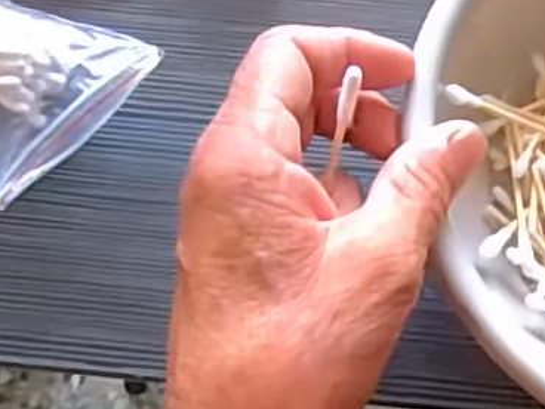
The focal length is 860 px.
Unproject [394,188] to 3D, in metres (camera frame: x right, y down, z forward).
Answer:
(0.034, -0.004, 0.237)

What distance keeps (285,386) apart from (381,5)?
0.678 feet

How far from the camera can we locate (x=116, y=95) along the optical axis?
31.6cm

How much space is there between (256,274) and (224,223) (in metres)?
0.015

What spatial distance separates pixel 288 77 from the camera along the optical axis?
23.8cm

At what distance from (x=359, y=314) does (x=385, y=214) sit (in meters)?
0.032

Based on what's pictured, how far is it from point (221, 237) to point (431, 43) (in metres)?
0.102

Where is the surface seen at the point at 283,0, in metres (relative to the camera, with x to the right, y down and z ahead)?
(0.005, -0.085, 0.354)

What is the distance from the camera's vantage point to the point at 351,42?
0.836ft

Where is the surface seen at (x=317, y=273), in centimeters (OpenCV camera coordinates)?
(1.2, 1.7, 21.6)

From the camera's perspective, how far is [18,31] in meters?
0.320

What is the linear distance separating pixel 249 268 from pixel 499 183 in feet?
0.461

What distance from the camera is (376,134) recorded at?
10.66 inches

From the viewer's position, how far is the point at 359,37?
0.255 meters

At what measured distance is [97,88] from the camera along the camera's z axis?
1.017ft

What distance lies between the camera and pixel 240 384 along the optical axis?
0.209 metres

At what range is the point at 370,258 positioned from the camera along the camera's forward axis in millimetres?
217

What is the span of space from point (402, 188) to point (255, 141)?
44 millimetres
